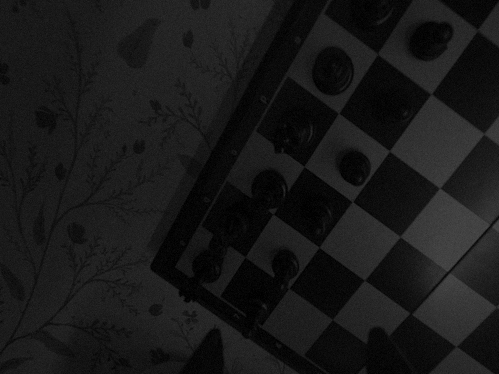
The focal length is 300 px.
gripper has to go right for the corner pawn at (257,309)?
nope
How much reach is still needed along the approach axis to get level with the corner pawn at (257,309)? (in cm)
about 6.3cm
